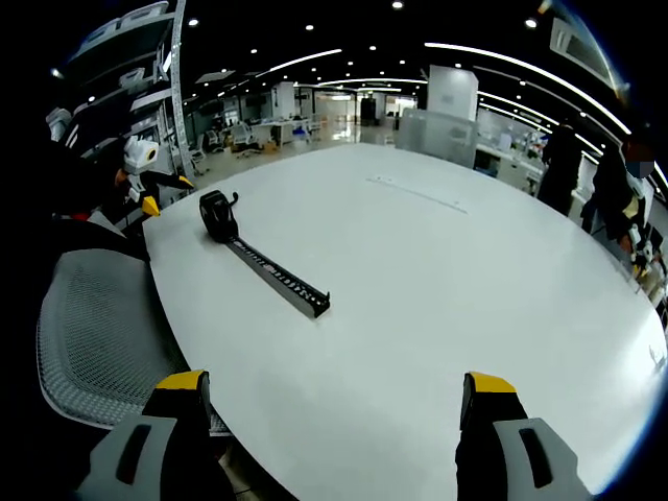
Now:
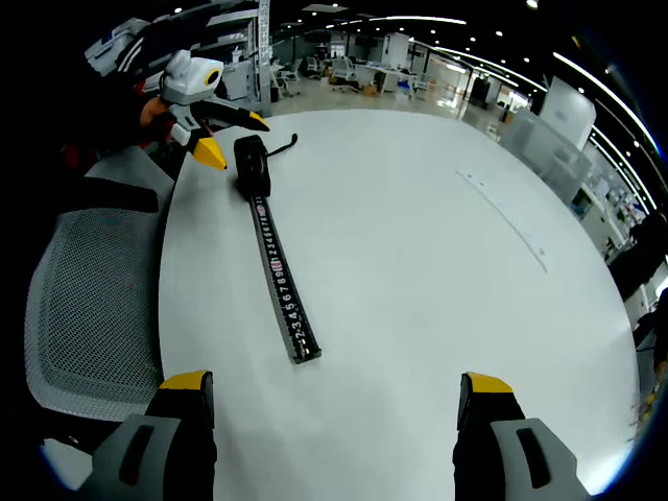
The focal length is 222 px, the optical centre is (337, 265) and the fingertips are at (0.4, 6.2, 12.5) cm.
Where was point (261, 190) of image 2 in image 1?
[231, 232]
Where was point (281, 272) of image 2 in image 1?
[275, 270]
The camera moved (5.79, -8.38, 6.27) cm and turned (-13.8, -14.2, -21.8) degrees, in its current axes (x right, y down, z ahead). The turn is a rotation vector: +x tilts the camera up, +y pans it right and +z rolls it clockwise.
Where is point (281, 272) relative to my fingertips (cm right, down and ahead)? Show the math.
In image 1: (275, 270)
Lens distortion: small
With the camera's turn undone = (275, 270) rotated by (13.8, 14.2, 21.8) degrees = (342, 204)
Shift in y = 204 - 272 = -68 px
Pixels from centre = 204 - 265 = -61 px
Depth = (focal length * move down - pixels from centre * move ahead) / shift = (222 * (-8.38) - (-61) * 6.27) / (-68) = (-1860.36 - (-382.47)) / (-68) = -1477.89 / (-68) = 21.7 cm
Right of the camera: about -5.7 cm
Down from the camera: about 0.8 cm
From the fingertips = (right, down, depth) - fingertips = (-5.7, 0.8, 21.7) - (0.4, 6.2, 12.5) = (-6.1, -5.4, 9.2) cm
Is that point where the fingertips would close? no
